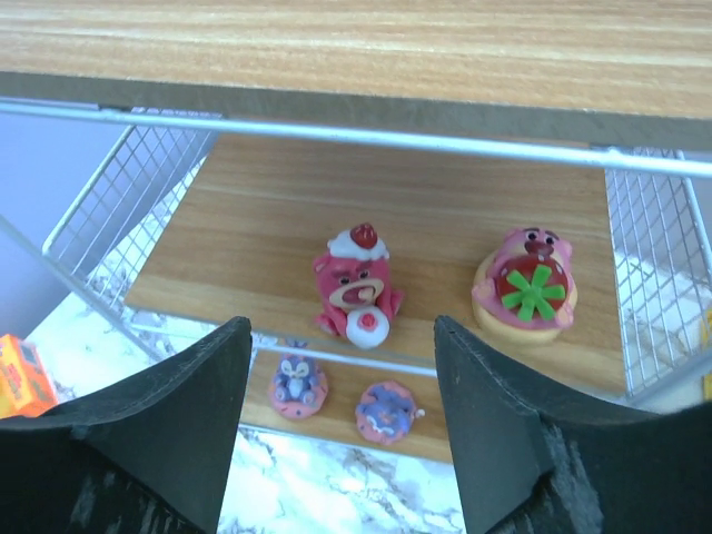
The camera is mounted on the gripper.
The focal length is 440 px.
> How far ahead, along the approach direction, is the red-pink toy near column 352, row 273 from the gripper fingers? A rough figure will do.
5 cm
